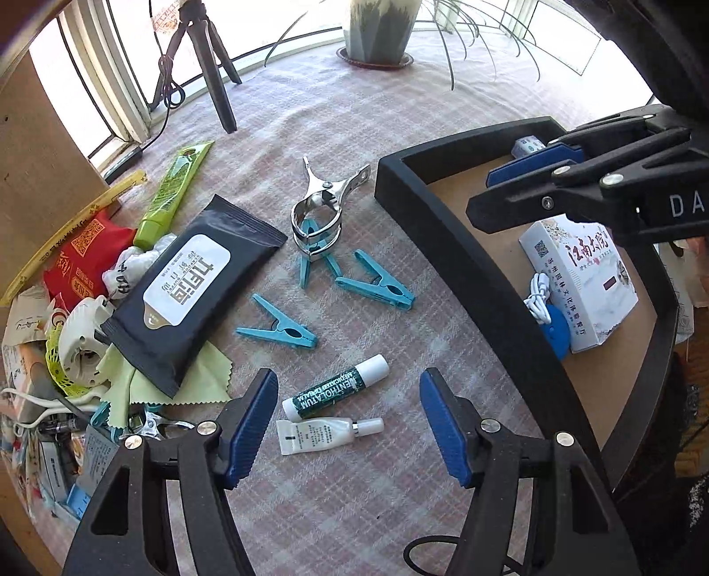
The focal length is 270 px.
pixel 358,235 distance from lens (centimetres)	20.9
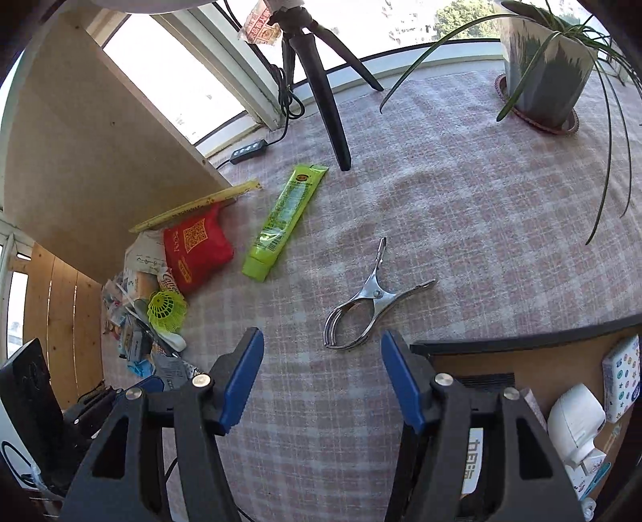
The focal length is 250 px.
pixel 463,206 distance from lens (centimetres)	20.2
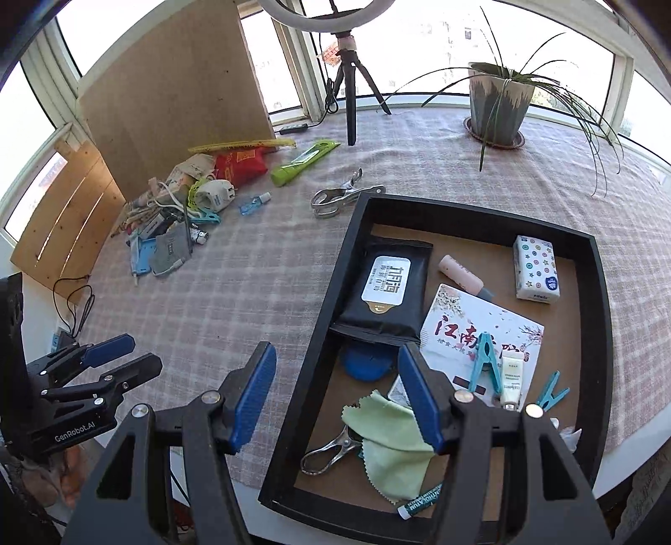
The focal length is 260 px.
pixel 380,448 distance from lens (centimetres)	18.2
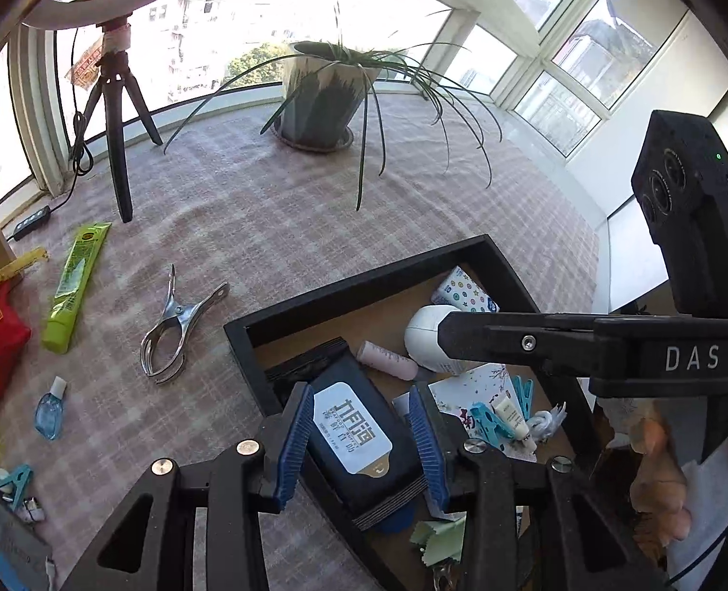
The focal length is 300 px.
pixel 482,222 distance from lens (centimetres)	45.7
